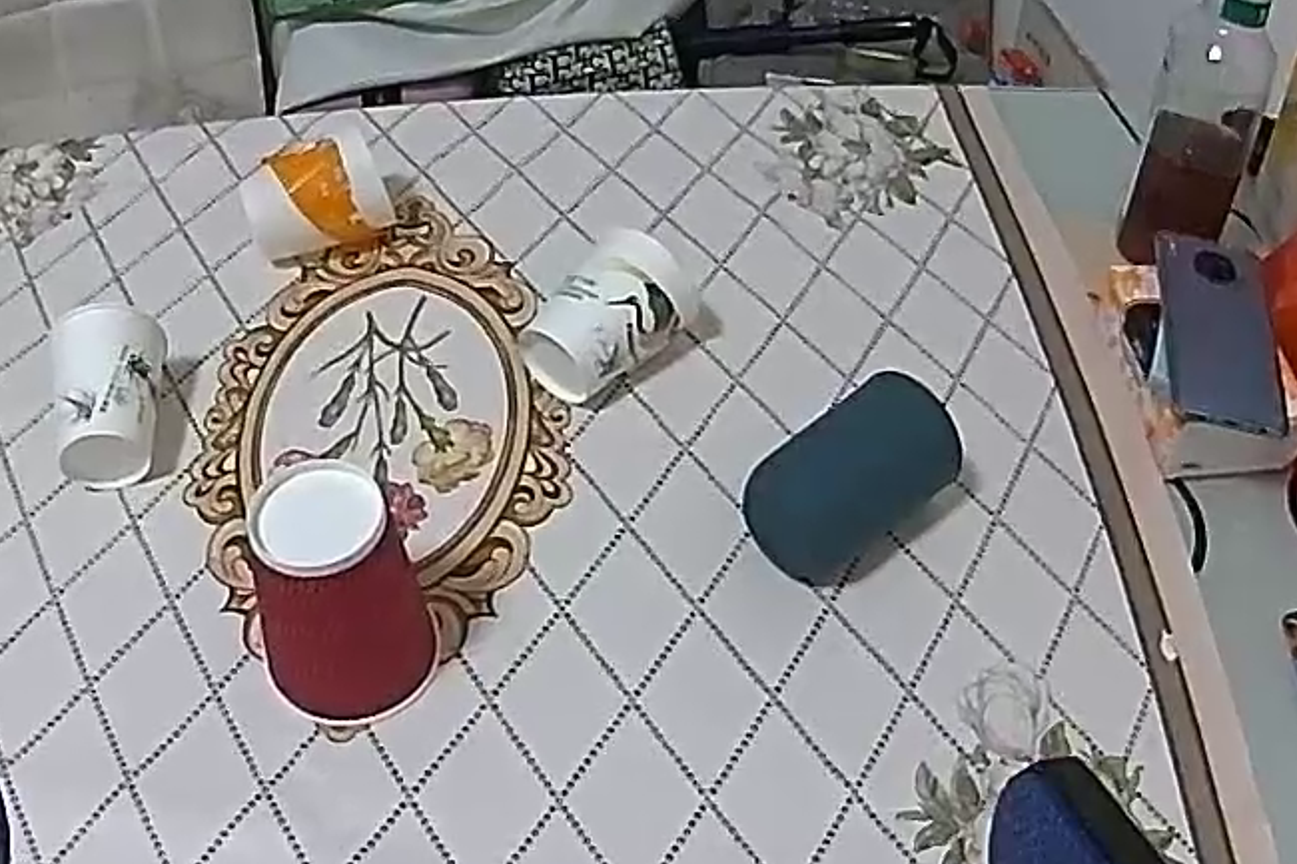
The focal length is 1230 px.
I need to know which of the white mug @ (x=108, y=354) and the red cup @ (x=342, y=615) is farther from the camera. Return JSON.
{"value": "white mug"}
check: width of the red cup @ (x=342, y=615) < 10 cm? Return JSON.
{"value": true}
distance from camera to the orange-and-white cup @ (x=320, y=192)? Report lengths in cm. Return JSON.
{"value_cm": 75.5}
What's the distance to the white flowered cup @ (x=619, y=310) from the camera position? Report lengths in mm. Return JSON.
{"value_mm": 714}
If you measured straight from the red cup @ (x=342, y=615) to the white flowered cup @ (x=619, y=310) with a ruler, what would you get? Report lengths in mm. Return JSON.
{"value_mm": 282}
